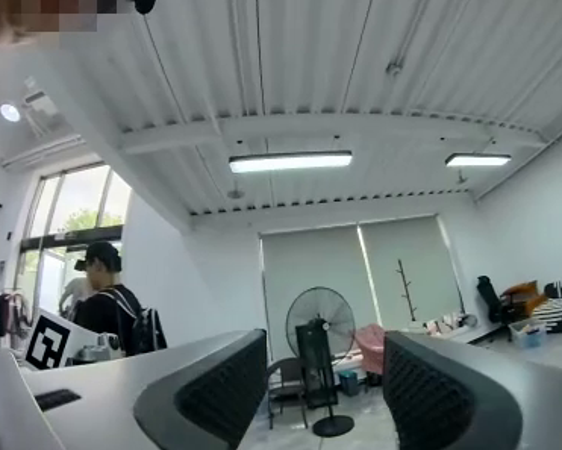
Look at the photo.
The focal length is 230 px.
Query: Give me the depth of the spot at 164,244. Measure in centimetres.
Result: It's roughly 366cm from the lens.
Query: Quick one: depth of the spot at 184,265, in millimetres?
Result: That's 3541mm.
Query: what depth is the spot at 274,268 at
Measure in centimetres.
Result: Its depth is about 362cm.
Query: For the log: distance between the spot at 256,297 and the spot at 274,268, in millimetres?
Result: approx 528mm
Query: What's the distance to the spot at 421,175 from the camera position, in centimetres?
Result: Approximately 308cm.
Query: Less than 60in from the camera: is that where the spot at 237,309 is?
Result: no
